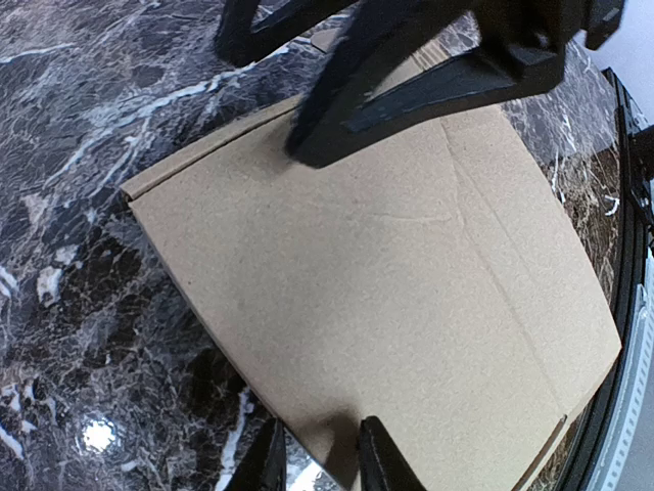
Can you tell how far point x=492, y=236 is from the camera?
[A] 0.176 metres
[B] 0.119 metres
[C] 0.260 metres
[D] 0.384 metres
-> [B]
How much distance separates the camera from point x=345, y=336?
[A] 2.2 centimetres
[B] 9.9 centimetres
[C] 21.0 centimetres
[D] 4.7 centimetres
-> [B]
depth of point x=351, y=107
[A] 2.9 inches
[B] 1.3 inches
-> [A]
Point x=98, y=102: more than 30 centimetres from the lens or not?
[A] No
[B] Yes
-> [A]
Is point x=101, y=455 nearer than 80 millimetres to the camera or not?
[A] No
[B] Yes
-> [A]
